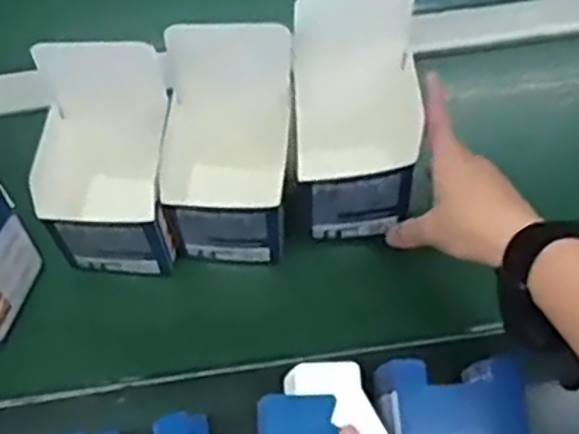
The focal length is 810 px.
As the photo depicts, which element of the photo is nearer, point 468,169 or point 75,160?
point 468,169

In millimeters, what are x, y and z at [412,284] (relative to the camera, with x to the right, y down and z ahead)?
(101, 56, 685)

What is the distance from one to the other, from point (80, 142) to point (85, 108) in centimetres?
3.1

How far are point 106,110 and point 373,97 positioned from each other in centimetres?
19.9

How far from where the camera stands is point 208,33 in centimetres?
50.6

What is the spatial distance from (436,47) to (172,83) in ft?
0.846

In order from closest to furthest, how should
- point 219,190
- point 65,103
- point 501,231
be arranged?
point 501,231, point 65,103, point 219,190

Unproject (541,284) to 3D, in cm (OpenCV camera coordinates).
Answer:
(13.8, 3.7, 45.7)

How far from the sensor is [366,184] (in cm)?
56.3

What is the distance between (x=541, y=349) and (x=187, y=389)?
0.789ft

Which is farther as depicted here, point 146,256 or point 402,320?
point 402,320

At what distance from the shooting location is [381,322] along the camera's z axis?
27.37 inches

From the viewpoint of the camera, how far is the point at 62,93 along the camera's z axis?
54.8 cm

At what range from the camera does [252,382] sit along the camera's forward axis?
57.4 centimetres

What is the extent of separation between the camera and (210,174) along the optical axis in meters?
0.644

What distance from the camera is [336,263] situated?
2.249 feet

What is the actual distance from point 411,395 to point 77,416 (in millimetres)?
236

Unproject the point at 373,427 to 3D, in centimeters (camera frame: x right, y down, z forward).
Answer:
(5.0, 12.8, 50.2)

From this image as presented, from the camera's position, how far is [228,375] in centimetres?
57.7

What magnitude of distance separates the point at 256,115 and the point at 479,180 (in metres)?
0.172

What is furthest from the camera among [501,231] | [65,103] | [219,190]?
[219,190]

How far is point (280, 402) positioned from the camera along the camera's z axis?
507 mm
